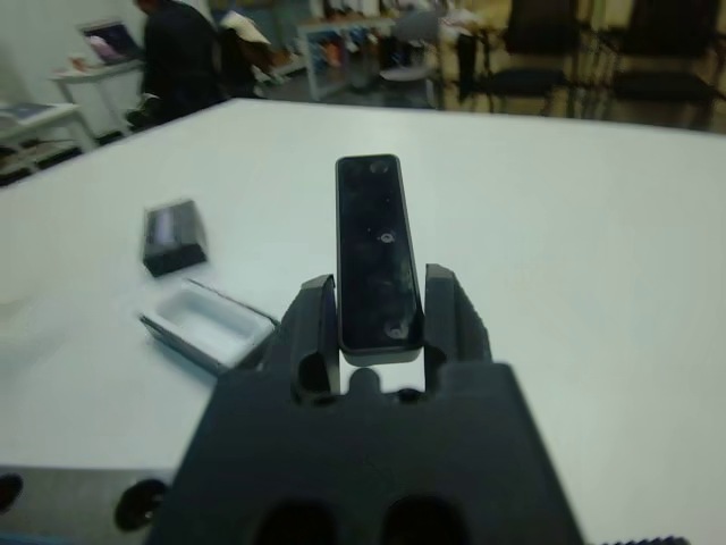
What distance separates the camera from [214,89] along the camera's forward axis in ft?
6.647

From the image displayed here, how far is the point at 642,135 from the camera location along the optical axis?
1.459 ft

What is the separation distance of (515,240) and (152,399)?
309mm

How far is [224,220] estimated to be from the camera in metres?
0.394

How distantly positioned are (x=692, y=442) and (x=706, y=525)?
0.040m

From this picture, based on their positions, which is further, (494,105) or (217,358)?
(494,105)

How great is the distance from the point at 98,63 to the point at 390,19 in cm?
220.8

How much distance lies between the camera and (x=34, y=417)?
0.218 metres

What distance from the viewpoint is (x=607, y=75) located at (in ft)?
6.254

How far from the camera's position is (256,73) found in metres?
2.265

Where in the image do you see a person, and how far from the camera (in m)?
(175, 51), 1.818 m

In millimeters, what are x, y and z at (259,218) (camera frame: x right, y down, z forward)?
(-133, -84, 389)

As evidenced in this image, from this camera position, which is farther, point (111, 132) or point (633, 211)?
point (111, 132)

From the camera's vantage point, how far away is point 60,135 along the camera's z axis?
9.947ft

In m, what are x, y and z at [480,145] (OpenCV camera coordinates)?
(0.150, -0.205, 0.475)

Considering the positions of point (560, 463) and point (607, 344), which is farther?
point (607, 344)

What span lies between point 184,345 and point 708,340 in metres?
0.342

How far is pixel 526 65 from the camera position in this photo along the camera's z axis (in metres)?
2.168
